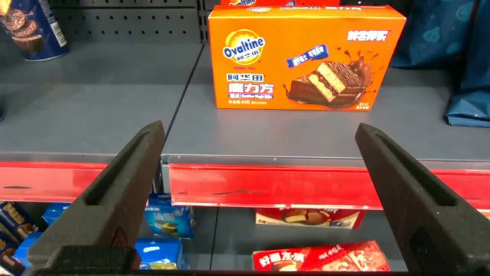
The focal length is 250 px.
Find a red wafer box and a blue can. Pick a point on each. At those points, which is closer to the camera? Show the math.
Red wafer box: at (360, 256), depth ≈ 47.2 cm
Blue can: at (27, 18), depth ≈ 35.5 cm
Compare the depths: 35.5 < 47.2
Closer: blue can
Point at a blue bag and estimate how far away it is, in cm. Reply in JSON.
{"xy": [436, 34], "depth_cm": 33.0}
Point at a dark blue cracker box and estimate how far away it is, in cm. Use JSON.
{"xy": [171, 218], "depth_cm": 56.7}
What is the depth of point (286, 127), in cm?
26.7
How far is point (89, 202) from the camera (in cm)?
7.6
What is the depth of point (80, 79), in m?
0.357
